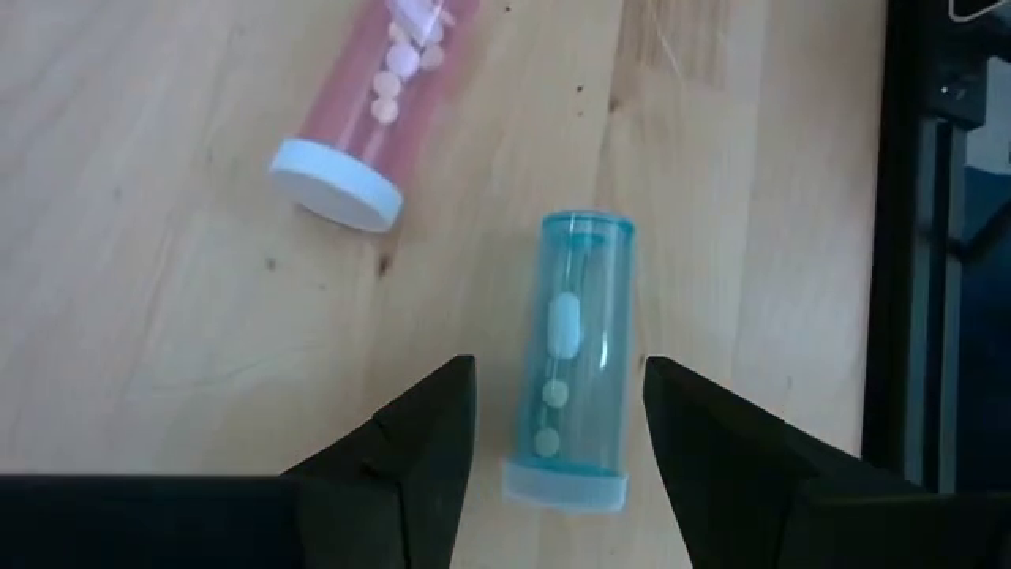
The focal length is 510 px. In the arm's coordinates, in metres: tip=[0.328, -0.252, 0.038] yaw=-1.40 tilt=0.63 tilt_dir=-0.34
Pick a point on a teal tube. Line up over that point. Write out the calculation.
Teal tube: pixel (571, 356)
Spot straight below the gripper: (530, 379)
Error right in the picture ≈ 0.004 m
Error up in the picture ≈ 0.004 m
Picture right, in the arm's axes = (cos(yaw), sin(yaw)) = (cos(-1.40), sin(-1.40)) = (0.170, -0.985)
Picture up, in the arm's axes = (-sin(yaw), cos(yaw)) = (0.985, 0.170)
Move = error right * picture right + error up * picture up = 0.004 * (0.170, -0.985) + 0.004 * (0.985, 0.170) = (0.005, -0.003) m
Target = tip + move = (0.328, -0.252) + (0.005, -0.003) = (0.333, -0.255) m
Length of the move = sqrt(0.005^2 + (-0.003)^2) = 0.006 m
Lined up before the move (within 0.02 m)? 0.006 < 0.02, so yes
